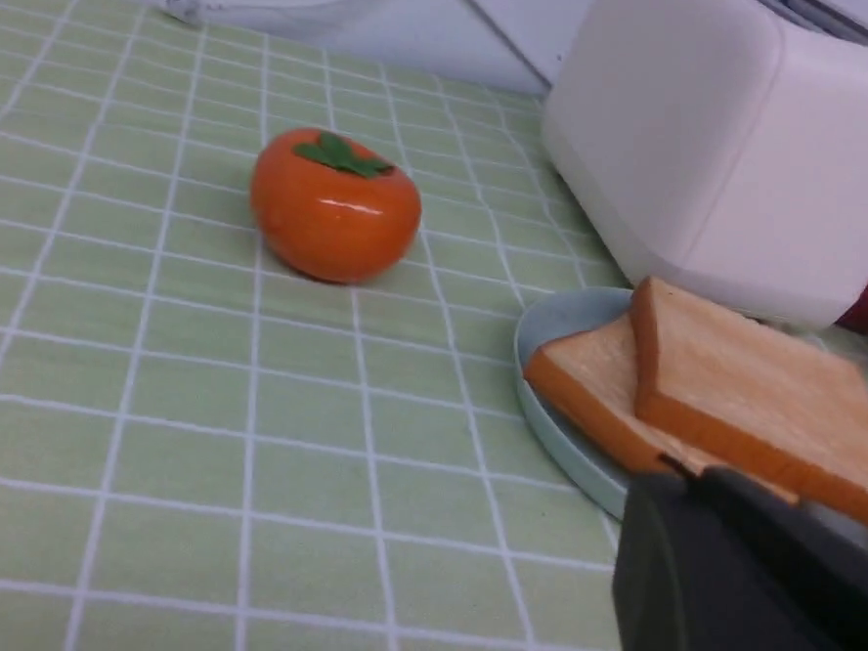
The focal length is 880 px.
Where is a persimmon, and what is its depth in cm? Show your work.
Location: (333, 197)
Endpoints: (254, 170), (408, 247)
Size in pixels = sqrt((408 - 254)^2 + (247 - 170)^2) = 172 px
True size ≈ 8.1 cm
Distance from the camera = focal length * true size / size in pixels = 880 * 8.1 / 172 = 41.4 cm
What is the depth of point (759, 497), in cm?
10.6
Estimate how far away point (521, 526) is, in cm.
33.1
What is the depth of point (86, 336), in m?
0.349
